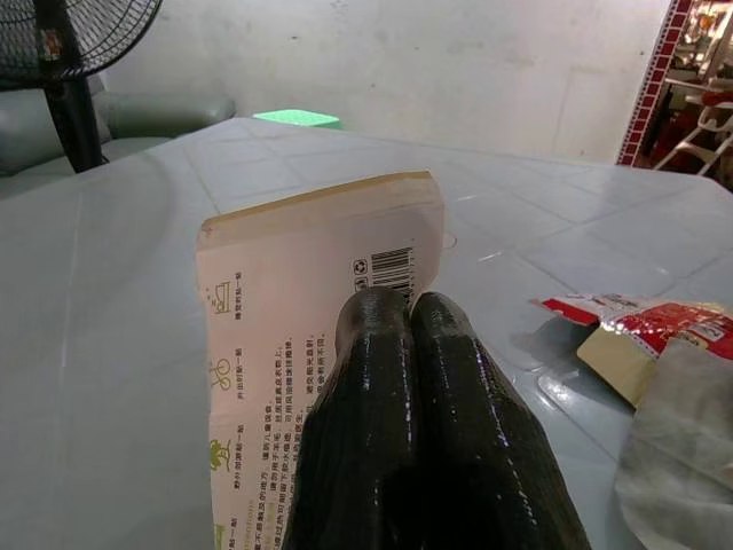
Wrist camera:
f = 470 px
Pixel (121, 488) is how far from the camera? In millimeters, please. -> Roughly 178 millimeters.
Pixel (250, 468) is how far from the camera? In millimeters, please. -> Roughly 130 millimeters.
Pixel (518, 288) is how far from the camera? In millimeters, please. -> Roughly 348 millimeters.
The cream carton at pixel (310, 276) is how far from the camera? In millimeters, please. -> Roughly 124 millimeters.
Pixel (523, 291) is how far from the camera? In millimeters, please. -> Roughly 343 millimeters.
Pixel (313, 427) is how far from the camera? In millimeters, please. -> Roughly 65 millimeters.
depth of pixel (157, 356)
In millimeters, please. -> The camera is 248 millimeters from pixel (157, 356).
